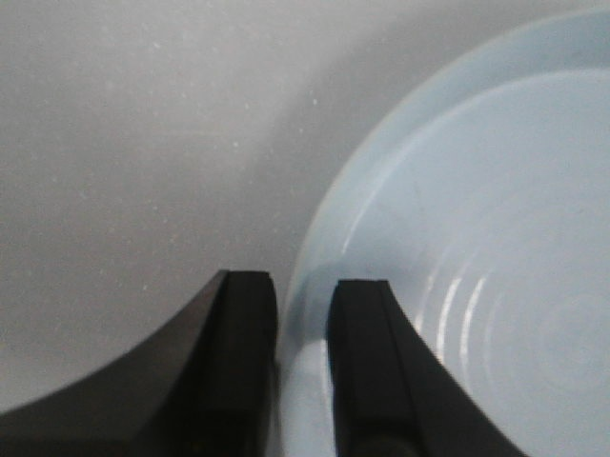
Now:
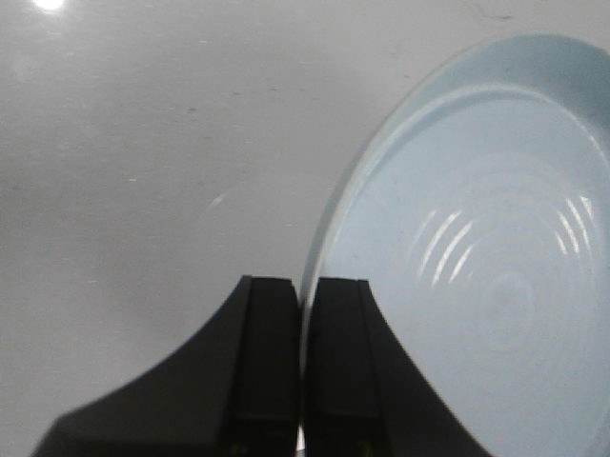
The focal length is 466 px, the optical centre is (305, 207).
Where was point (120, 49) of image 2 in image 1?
out of view
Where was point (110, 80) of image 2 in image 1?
out of view
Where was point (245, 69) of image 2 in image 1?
out of view
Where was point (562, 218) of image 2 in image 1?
out of view
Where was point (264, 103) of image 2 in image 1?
out of view
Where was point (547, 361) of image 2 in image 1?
out of view
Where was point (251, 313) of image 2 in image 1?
on the gripper
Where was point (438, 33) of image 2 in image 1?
out of view
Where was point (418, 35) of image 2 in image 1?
out of view
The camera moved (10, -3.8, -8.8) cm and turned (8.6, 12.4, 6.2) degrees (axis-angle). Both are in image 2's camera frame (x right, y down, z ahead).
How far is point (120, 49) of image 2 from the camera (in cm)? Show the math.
Match in image 1: out of view, so can't triangulate
Estimated depth ≈ 23.4 cm
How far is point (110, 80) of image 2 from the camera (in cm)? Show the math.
Match in image 1: out of view, so can't triangulate
Estimated depth ≈ 23.1 cm
